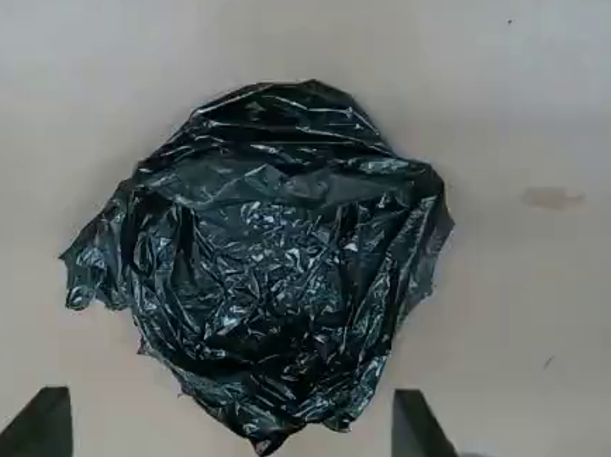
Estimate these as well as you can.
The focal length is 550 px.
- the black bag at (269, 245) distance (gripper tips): 17.4 inches.
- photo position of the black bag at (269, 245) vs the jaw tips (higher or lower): Higher.
